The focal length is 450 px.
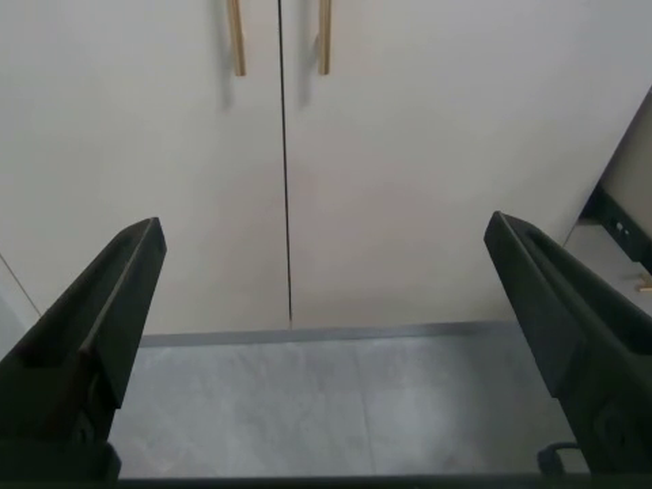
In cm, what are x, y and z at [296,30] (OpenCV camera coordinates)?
(-2.9, -21.0, 43.1)

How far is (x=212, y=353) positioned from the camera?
0.885 m

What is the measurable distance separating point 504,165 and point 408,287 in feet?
0.827

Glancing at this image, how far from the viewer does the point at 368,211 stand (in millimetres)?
610

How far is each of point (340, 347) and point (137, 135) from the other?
590mm

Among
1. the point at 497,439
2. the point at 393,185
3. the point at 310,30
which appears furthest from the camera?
the point at 497,439

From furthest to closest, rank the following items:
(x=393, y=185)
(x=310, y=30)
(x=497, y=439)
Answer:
(x=497, y=439)
(x=393, y=185)
(x=310, y=30)

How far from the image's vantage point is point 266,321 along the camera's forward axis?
767 mm

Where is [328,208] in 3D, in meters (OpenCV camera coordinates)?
(0.002, -0.049, 0.598)

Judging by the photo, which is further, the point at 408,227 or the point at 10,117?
the point at 408,227

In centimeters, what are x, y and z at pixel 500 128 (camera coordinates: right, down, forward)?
(20.6, -13.8, 53.8)

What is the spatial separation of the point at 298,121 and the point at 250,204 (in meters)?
0.133

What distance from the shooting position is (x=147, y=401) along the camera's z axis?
2.633 ft

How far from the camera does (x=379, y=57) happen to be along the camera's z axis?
460 mm

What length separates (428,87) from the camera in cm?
49.0

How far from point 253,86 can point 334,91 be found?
8.8 cm

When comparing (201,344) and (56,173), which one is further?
(201,344)

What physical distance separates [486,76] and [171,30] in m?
0.331

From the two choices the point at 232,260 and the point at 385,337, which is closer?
the point at 232,260

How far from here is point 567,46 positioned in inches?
18.75

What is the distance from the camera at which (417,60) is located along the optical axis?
46.8 cm

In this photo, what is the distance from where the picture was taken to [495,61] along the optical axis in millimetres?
478

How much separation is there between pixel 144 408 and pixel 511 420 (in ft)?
2.207
